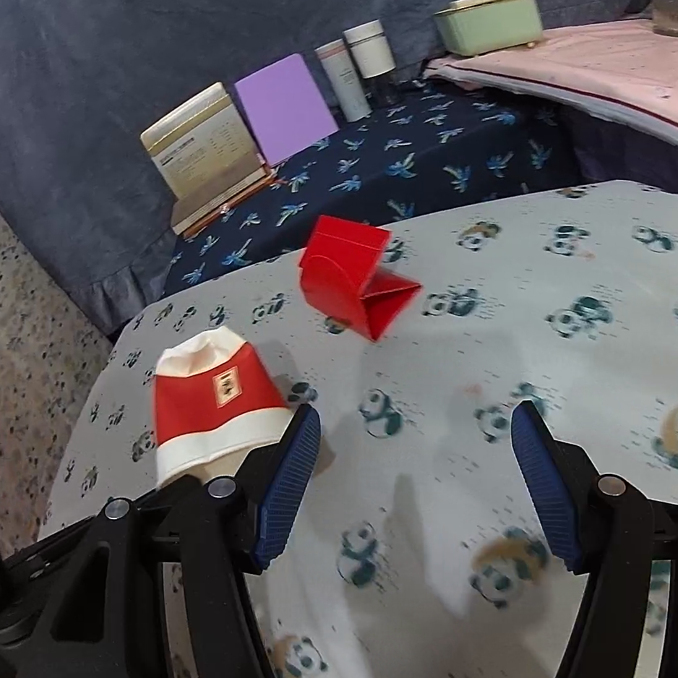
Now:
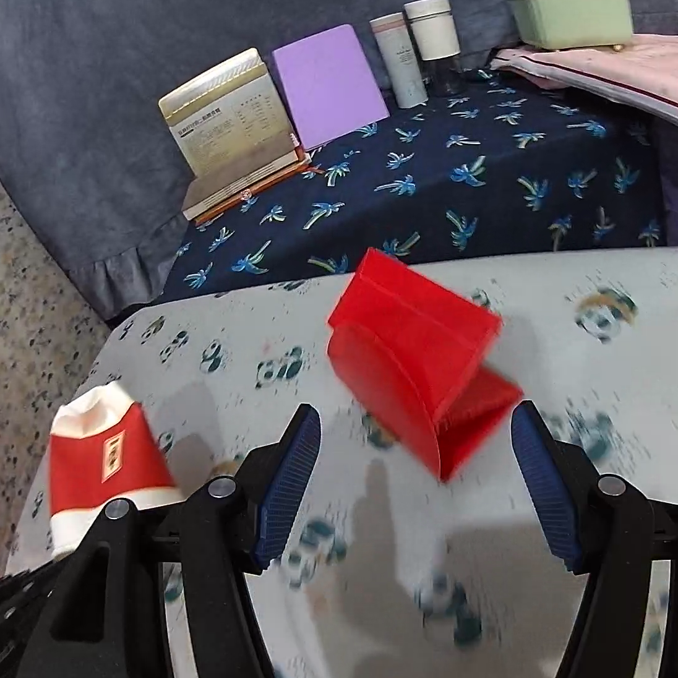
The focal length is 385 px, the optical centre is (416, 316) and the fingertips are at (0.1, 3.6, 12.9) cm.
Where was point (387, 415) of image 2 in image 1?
[339, 312]
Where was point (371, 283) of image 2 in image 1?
[324, 234]
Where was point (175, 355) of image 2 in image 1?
[187, 323]
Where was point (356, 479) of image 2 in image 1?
[322, 355]
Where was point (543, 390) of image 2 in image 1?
[434, 282]
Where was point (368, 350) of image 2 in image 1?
[324, 274]
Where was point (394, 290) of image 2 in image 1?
[338, 235]
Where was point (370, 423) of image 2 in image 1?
[329, 322]
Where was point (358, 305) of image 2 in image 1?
[316, 248]
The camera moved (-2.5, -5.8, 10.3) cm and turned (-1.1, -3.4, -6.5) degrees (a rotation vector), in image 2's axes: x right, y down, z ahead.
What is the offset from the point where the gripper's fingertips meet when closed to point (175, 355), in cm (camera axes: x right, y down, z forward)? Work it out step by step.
In image 1: (187, 323)
Lens distortion: too large to triangulate
Depth ≈ 27.1 cm
Right of the camera ≈ -19.9 cm
Down from the camera ≈ 3.2 cm
Offset = (right, down, depth) - fingertips = (-19.9, 3.2, 27.1) - (0.1, 3.6, 12.9) = (-20.0, -0.4, 14.2) cm
Between the fingers? no
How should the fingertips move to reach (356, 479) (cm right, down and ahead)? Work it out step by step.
In image 1: (322, 355)
Lens distortion: too large to triangulate
Depth ≈ 15.9 cm
Right of the camera ≈ -2.7 cm
Down from the camera ≈ 7.3 cm
Offset = (right, down, depth) - fingertips = (-2.7, 7.3, 15.9) - (0.1, 3.6, 12.9) = (-2.8, 3.7, 3.0) cm
Between the fingers? no
